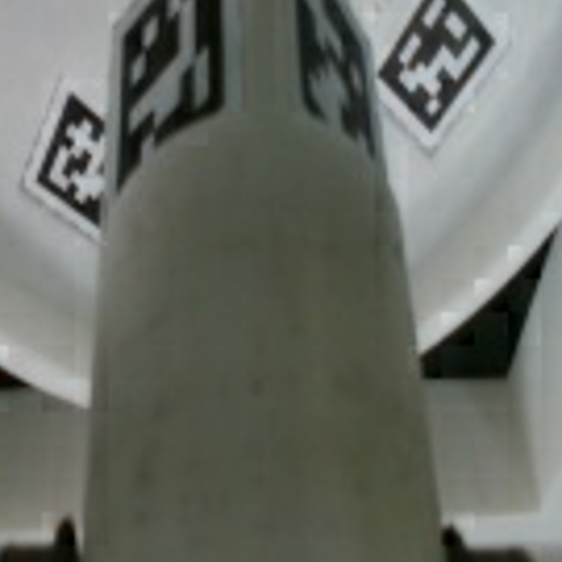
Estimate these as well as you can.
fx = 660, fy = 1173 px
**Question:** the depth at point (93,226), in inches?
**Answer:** I'd estimate 6.9 in.

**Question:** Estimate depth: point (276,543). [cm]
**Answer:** Point (276,543) sits about 6.3 cm away.

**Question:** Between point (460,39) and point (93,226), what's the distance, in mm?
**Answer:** Best guess: 99 mm.

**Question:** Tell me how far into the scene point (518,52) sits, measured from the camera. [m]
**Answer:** 0.170 m.

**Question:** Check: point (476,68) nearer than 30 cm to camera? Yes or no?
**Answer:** Yes

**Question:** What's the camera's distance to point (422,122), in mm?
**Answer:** Its depth is about 176 mm.

